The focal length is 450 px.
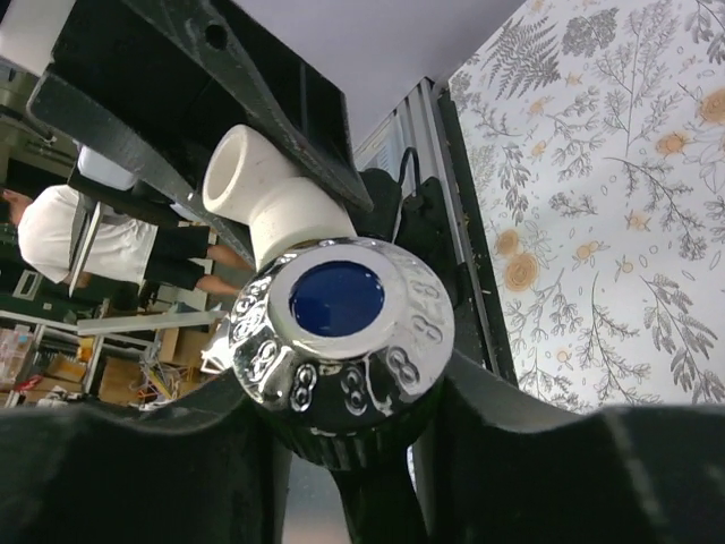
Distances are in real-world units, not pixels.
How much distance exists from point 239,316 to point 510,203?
1.423 feet

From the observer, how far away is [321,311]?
89mm

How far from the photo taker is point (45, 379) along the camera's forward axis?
3.288 m

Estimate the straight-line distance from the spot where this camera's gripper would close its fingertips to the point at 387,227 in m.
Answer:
0.327

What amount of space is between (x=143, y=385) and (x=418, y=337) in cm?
403.8

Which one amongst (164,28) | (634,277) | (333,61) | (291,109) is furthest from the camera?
(333,61)

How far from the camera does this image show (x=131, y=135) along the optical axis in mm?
173

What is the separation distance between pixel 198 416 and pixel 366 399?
0.094 ft

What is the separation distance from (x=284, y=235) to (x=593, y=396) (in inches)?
12.19

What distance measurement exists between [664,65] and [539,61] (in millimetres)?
151

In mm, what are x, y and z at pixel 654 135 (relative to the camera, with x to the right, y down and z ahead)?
(247, -116, 369)

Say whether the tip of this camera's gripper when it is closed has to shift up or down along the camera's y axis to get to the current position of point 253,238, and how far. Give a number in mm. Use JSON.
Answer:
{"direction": "up", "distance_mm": 30}

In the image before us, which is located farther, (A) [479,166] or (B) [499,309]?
(A) [479,166]

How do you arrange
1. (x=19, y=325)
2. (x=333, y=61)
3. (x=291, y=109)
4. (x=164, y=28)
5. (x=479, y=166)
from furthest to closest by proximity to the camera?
(x=19, y=325)
(x=333, y=61)
(x=479, y=166)
(x=291, y=109)
(x=164, y=28)

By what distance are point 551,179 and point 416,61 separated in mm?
357

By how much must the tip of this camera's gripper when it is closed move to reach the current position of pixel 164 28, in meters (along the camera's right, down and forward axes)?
(-0.067, -0.104, 0.005)

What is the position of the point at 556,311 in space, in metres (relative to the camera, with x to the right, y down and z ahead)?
(0.175, 0.033, 0.394)

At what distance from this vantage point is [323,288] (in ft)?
0.305

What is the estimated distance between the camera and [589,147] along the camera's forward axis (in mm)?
417

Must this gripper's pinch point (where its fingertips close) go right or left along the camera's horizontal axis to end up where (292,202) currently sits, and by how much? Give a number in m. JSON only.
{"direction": "left", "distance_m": 0.021}

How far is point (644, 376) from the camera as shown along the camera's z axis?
12.61 inches

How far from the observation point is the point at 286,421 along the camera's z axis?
8.1 centimetres

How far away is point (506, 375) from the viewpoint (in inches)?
16.48

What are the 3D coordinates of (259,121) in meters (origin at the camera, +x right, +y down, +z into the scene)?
(-0.036, -0.055, 0.159)

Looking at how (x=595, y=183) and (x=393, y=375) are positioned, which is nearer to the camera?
(x=393, y=375)

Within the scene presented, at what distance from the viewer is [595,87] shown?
43.2 centimetres

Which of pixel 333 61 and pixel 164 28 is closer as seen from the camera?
pixel 164 28
